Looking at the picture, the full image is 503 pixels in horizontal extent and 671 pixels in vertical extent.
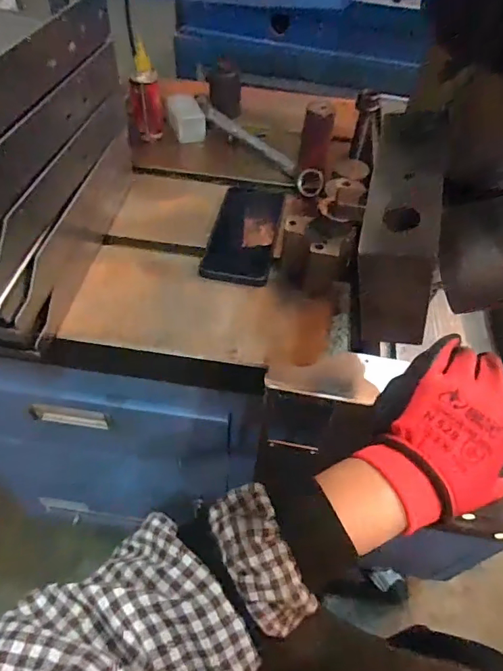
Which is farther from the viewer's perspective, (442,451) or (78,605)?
(442,451)

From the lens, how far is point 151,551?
0.866ft

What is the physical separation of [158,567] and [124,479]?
0.713m

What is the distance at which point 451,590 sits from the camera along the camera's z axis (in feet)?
3.263

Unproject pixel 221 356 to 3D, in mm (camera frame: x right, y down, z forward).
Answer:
(-29, 20, 450)

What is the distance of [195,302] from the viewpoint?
0.495 meters

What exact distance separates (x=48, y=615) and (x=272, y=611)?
119 millimetres

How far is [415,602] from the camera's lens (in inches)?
38.84

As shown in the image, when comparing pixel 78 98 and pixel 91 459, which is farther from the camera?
pixel 91 459

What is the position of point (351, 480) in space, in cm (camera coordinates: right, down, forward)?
(6.2, 9.0, 28.6)

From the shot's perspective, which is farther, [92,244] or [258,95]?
[258,95]

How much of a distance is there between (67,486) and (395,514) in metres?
0.786

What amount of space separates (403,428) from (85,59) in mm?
426

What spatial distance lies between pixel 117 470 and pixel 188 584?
2.377 feet

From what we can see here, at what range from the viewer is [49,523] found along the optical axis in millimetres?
904

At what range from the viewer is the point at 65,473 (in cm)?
88.7

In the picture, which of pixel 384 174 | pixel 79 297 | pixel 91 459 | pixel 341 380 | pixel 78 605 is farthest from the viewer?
pixel 91 459

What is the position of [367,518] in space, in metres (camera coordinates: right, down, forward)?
(0.070, 0.110, 0.276)

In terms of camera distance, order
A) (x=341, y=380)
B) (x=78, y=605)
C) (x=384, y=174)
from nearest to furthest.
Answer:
(x=384, y=174)
(x=78, y=605)
(x=341, y=380)

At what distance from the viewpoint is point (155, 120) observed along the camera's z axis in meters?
0.682

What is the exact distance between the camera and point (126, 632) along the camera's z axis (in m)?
0.225

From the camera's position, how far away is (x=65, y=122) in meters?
0.416

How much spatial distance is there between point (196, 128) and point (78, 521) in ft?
2.523
